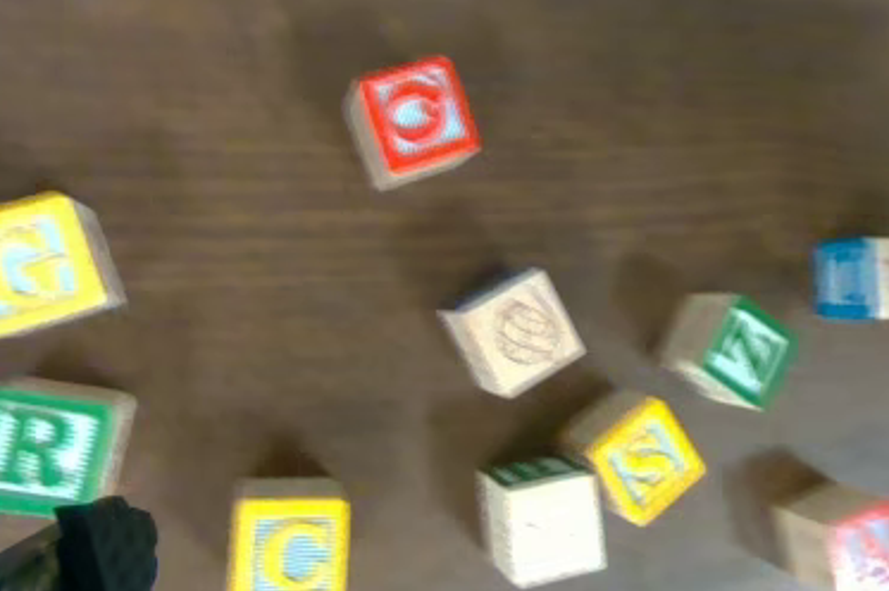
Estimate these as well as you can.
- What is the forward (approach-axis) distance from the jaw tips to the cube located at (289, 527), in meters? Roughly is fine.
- 0.09 m.
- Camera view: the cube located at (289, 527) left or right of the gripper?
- From what I can see, left.
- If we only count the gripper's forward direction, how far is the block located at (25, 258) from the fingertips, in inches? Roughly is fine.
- Still 4 in.
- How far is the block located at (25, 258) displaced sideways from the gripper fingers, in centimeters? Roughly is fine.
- Around 13 cm to the left.
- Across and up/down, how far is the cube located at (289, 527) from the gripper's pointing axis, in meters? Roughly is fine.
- Move the gripper 0.07 m to the left and 0.09 m down.
